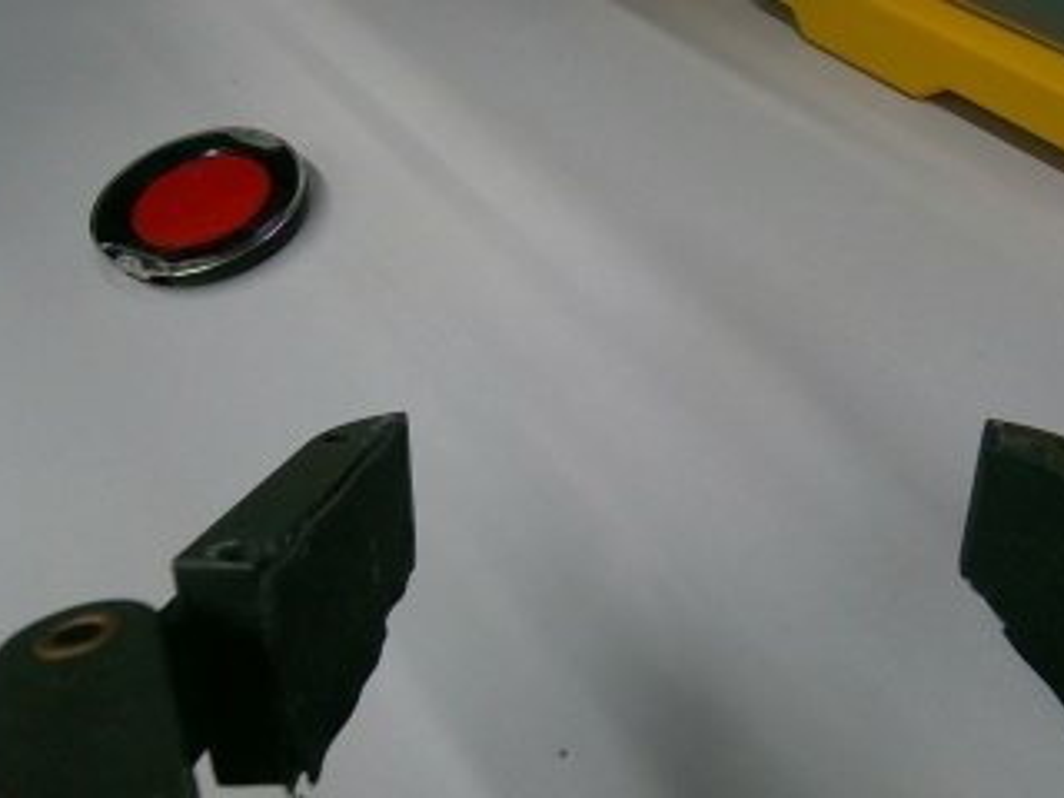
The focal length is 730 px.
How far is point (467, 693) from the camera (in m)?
0.141
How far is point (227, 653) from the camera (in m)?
0.062
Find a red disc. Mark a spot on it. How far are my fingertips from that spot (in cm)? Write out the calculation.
Where the fingertips would meet: pixel (674, 440), depth ~ 11.2 cm
Red disc: pixel (194, 207), depth ~ 21.4 cm
Forward = object depth - fingertip depth = 21.4 - 11.2 = 10.2 cm
Right of the fingertips ~ -13.5 cm
Down from the fingertips ~ -6.3 cm
Total distance = sqrt(forward**2 + right**2 + down**2) = sqrt(10.2**2 + (-13.5)**2 + (-6.3)**2) = 18.1 cm
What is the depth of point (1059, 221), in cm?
20.0
